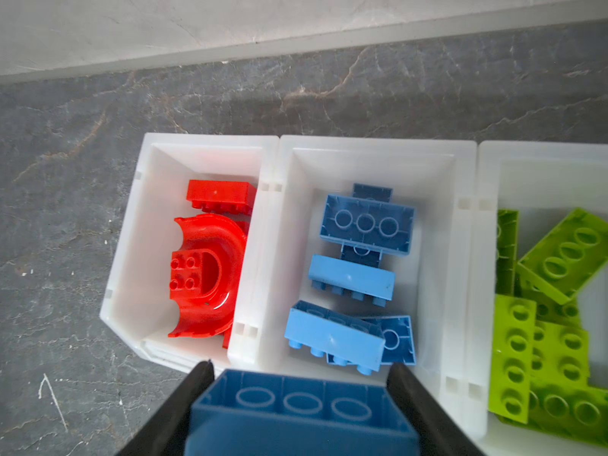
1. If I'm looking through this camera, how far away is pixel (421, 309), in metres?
Around 0.185 m.
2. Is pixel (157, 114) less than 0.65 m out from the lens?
Yes.
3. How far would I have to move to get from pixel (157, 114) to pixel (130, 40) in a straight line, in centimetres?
It comes to 11.8 cm.
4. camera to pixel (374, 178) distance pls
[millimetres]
191 mm.
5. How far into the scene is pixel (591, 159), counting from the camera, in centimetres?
13.0 cm from the camera.
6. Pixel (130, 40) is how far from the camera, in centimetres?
It's 34.0 cm away.
